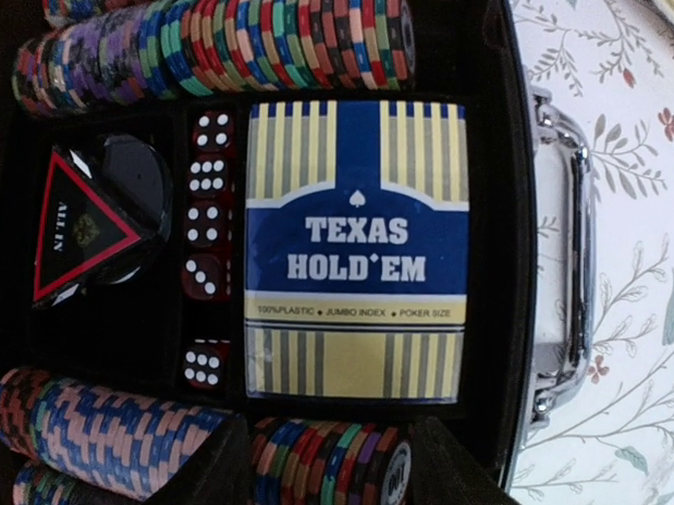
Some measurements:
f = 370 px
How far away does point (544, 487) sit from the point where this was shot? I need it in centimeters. The z-distance from the camera to point (544, 487) is 12.3cm.
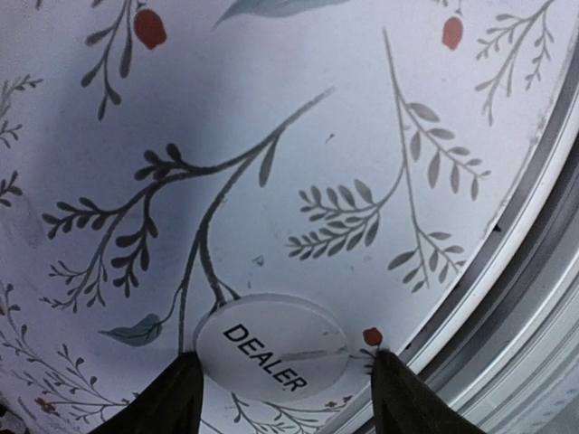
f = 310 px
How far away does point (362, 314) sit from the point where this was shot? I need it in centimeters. The z-distance from the camera to point (362, 314) is 8.4cm.
